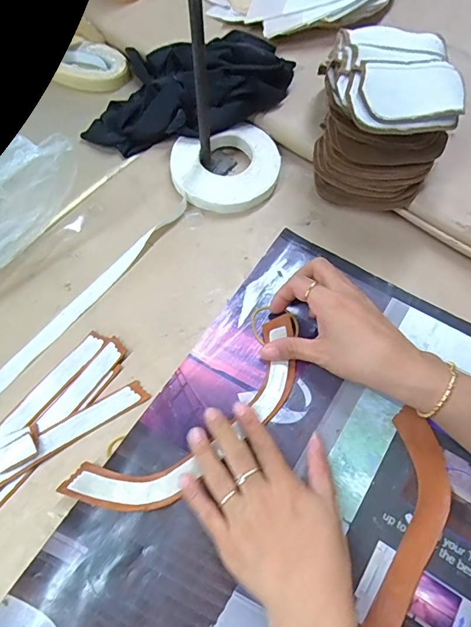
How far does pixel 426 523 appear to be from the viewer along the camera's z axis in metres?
0.336

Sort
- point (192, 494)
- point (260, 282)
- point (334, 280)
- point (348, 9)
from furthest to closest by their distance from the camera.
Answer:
point (348, 9) → point (260, 282) → point (334, 280) → point (192, 494)

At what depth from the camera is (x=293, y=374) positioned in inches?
15.37

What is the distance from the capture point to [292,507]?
0.308m

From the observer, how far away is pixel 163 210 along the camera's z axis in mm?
466

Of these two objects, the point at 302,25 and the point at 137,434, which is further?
the point at 302,25

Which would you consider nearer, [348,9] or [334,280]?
[334,280]

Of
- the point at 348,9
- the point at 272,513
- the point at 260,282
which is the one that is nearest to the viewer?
the point at 272,513

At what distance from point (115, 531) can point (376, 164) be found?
0.385m

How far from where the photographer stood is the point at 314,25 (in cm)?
53.2

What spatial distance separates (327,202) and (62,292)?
0.285 metres

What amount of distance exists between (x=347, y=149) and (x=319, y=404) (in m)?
0.235

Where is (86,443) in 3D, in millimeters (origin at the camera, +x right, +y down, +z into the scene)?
(-123, 108, 365)

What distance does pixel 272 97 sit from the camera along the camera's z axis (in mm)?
490

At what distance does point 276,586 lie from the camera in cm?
28.4

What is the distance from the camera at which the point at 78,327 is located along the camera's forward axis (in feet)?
1.339

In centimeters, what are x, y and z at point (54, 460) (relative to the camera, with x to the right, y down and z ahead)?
(-14.8, 12.0, 36.0)

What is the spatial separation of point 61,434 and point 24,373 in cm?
6.8

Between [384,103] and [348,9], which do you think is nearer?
[384,103]

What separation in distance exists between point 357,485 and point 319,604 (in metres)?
0.100

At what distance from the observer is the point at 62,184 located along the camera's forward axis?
38.5cm

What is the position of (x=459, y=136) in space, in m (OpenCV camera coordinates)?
(0.244, -0.192, 0.481)

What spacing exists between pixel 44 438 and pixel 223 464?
150 millimetres
